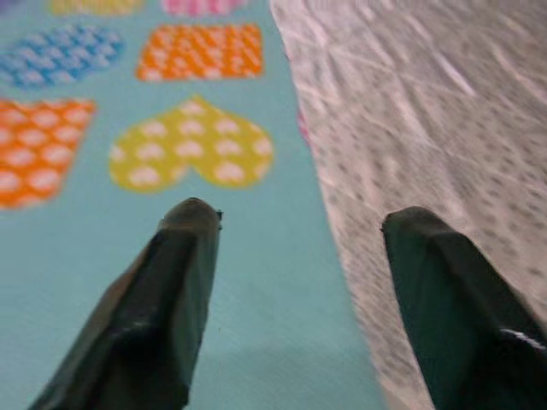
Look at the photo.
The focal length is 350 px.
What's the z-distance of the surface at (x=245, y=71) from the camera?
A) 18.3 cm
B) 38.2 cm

B

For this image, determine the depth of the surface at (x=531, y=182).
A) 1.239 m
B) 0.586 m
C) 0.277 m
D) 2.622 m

C

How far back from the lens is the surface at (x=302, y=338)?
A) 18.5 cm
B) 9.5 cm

A

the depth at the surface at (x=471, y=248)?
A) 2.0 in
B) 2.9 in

B

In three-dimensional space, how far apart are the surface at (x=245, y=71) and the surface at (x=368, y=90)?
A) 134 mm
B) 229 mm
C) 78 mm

A

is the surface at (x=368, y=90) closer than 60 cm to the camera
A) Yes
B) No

A

